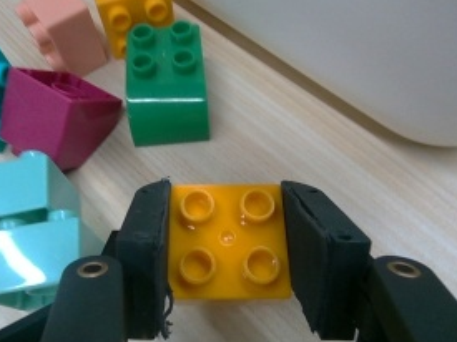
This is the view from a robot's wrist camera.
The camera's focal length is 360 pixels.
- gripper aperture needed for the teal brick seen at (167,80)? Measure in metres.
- About 0.030 metres.
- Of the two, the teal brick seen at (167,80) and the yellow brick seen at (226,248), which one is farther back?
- The teal brick.
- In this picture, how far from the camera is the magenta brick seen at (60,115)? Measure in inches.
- About 5.0 inches.
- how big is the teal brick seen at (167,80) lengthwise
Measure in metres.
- About 0.048 metres.
